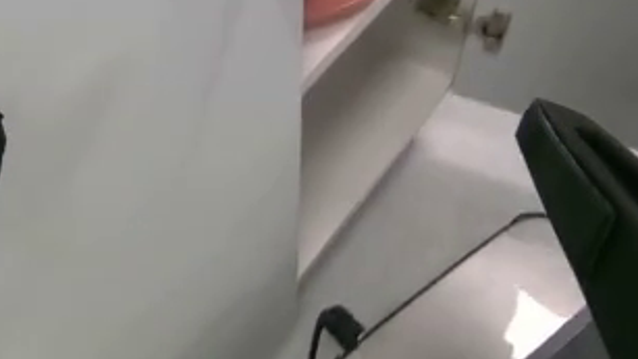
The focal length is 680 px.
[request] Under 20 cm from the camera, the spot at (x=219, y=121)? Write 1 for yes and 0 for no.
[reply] 0
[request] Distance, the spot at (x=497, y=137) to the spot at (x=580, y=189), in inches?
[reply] Estimated: 34.8 in.
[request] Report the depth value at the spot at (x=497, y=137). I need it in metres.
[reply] The camera is 0.977 m from the spot at (x=497, y=137).
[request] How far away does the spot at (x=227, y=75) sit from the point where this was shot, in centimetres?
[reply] Looks like 33.5 cm.
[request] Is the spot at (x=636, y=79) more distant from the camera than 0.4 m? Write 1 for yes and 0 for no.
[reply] 1
